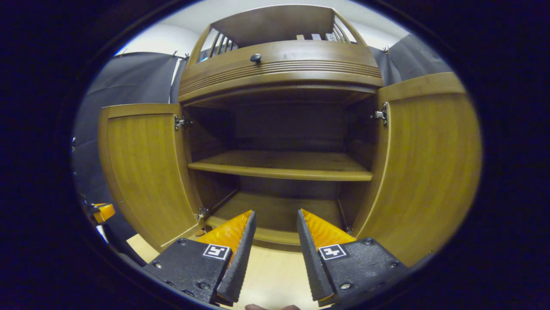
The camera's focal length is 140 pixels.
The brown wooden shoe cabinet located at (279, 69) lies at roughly 243 millimetres from the camera.
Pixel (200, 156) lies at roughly 438 millimetres from the camera.
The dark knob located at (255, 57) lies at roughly 233 millimetres from the camera.
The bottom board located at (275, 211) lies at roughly 559 millimetres from the camera.
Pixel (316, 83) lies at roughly 237 millimetres from the camera.
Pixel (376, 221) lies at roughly 219 millimetres from the camera.
